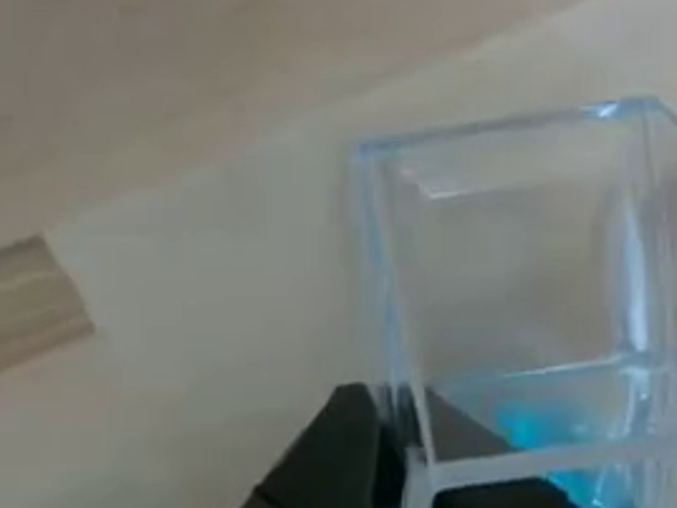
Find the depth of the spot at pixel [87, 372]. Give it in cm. 15.2 cm
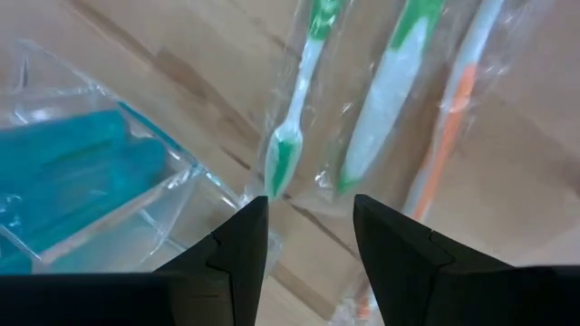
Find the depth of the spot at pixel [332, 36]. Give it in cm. 11.2 cm
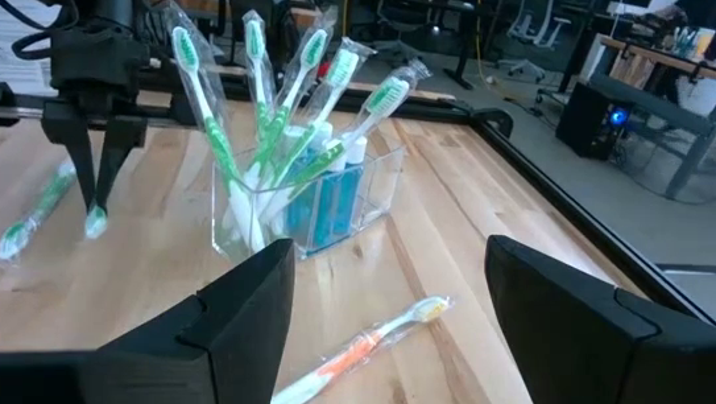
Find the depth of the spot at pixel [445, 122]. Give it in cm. 75.1 cm
